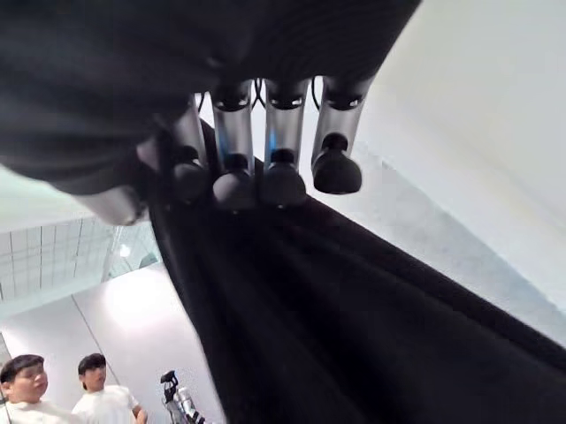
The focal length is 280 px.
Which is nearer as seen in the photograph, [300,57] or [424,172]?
[300,57]

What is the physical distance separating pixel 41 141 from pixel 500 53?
71.2 cm

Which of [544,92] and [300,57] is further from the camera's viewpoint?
[544,92]

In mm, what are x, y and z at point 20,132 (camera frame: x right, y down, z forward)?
(-56, -21, 61)

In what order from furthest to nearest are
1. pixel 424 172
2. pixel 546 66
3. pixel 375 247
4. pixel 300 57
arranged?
pixel 424 172 → pixel 546 66 → pixel 375 247 → pixel 300 57

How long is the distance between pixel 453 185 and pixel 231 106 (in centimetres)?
66.2

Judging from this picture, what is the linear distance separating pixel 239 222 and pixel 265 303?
0.033m

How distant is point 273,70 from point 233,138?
4.0 centimetres

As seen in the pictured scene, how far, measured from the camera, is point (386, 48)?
7.2 centimetres

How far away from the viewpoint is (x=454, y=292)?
0.085m

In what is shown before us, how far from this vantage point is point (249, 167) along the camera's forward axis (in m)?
0.111

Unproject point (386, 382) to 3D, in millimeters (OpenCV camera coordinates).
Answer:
(31, 44, 78)

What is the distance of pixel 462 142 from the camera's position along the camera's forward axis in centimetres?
59.2

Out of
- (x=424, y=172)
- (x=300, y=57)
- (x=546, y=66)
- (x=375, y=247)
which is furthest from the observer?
(x=424, y=172)

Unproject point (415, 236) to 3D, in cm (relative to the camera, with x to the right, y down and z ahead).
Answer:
(35.2, 2.1, 70.6)

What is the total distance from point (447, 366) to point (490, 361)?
0.040 feet

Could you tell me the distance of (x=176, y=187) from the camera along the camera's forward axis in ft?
0.334

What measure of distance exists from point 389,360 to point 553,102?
25.64 inches

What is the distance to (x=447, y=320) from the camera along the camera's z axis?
81 mm

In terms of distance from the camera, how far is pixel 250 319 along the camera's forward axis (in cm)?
8.4

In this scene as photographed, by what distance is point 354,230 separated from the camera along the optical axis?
9.9 cm

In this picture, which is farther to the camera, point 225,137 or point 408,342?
point 225,137

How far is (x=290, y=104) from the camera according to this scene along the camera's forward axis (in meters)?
0.103
